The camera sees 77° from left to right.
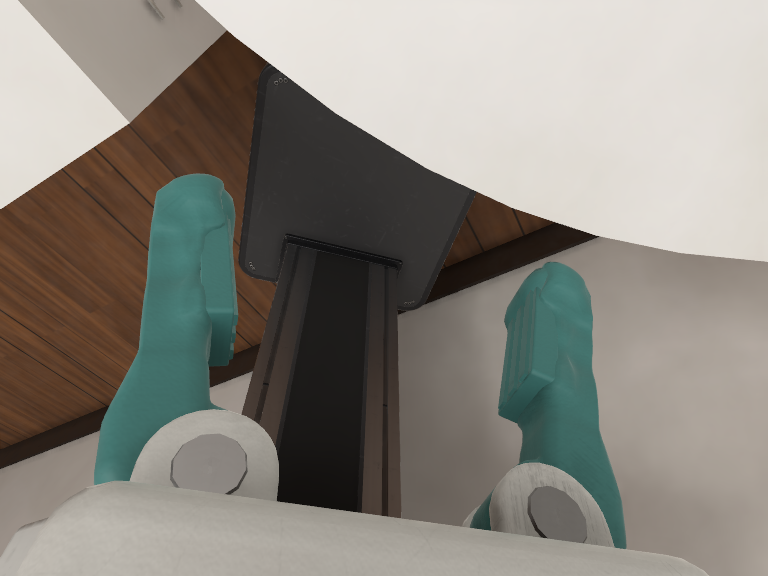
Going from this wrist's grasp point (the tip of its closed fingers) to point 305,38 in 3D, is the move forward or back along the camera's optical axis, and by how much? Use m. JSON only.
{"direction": "forward", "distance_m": 0.115}

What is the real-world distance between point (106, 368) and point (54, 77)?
141.0 centimetres

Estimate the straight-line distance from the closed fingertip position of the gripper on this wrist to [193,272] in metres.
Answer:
0.049

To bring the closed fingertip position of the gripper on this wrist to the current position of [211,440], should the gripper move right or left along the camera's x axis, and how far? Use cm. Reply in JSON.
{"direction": "left", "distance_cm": 2.3}

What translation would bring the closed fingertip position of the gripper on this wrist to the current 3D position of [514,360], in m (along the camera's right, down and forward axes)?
(0.029, 0.025, -0.016)

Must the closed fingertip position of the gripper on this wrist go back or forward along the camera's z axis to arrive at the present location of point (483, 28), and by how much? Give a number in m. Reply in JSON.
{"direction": "forward", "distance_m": 0.111}

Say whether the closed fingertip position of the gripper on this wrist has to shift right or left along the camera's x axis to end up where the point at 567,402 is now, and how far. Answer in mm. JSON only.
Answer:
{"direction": "right", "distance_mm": 36}

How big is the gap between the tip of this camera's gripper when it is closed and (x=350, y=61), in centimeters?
16.3

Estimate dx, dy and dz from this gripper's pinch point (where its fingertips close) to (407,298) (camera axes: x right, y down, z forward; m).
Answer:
(0.051, 0.031, 0.907)

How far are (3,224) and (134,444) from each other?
1485 mm

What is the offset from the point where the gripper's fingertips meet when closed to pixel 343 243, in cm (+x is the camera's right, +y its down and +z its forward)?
(-7.9, -7.8, 81.4)

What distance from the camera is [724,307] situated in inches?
32.90

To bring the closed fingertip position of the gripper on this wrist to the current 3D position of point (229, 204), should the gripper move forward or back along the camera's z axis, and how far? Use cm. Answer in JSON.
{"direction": "back", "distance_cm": 1.7}

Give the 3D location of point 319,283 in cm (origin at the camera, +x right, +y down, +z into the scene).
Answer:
(-11.6, -0.8, 85.8)

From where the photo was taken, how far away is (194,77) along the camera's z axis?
972 millimetres

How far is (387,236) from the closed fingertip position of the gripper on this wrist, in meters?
0.808

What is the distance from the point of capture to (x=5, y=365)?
1.569 m

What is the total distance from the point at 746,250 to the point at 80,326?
162.3 centimetres

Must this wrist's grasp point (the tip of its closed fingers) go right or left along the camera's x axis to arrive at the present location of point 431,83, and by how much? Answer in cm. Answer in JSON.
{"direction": "right", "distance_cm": 2.5}

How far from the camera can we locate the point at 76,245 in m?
1.250
